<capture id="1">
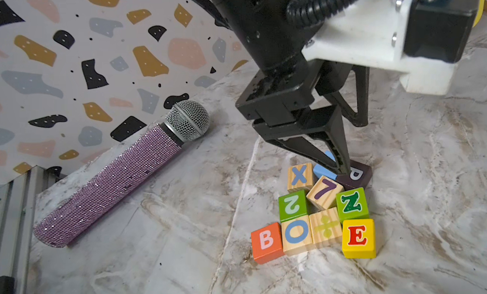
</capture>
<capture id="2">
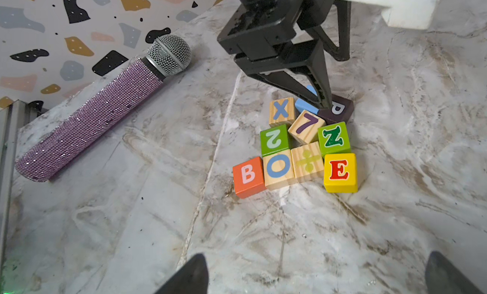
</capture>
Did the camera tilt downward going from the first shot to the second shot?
yes
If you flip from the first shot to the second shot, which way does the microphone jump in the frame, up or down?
up
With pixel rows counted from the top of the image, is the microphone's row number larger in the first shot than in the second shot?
yes
